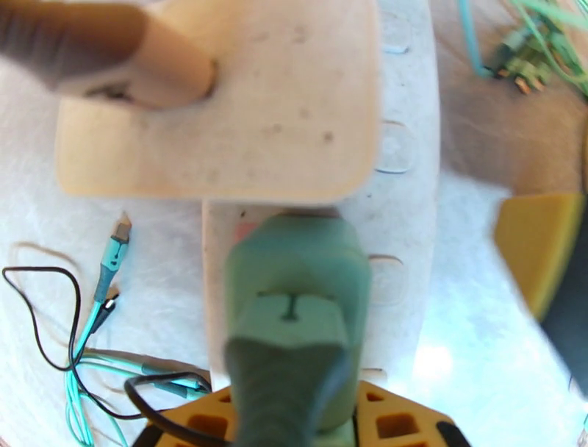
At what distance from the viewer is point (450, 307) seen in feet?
0.429

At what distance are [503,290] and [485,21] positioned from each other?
0.144 meters

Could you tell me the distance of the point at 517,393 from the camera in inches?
5.49

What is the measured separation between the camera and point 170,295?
13.4 cm

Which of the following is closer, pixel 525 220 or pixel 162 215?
pixel 525 220

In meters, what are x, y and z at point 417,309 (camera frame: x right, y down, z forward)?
(0.042, 0.025, 0.099)

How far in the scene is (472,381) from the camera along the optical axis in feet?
0.452

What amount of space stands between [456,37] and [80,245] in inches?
8.57

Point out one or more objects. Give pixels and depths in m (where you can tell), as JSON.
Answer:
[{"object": "green plug", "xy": [294, 287], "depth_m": 0.060}, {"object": "white power strip", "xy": [408, 184], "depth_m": 0.093}, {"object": "white adapter", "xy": [220, 102]}]

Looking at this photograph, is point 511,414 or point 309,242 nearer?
point 309,242

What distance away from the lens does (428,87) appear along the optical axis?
8.7 centimetres

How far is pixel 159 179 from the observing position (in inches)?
2.39

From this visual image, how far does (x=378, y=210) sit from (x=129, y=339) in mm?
137

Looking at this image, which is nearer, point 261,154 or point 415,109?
point 261,154

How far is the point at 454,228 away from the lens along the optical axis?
0.409ft

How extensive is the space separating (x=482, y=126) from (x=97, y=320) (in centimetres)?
21.4

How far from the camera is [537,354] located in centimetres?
13.5

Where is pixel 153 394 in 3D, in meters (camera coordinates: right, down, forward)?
(-0.081, 0.090, 0.145)
